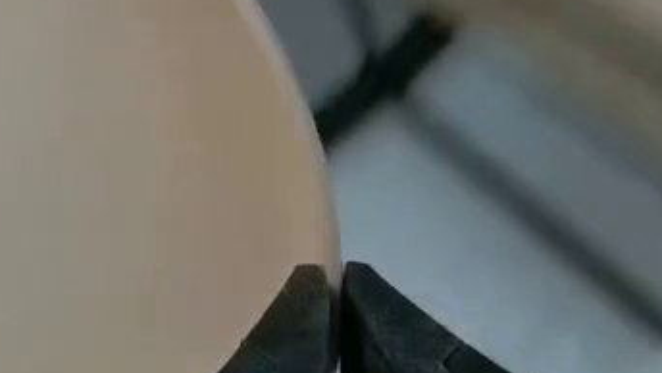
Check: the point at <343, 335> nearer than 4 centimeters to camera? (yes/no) No
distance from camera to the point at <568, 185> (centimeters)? 35.3 centimeters
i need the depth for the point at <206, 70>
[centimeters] 11.1 centimeters
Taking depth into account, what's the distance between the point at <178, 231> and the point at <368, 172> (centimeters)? 27.8 centimeters
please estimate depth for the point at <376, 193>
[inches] 15.2 inches
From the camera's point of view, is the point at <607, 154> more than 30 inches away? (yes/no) No
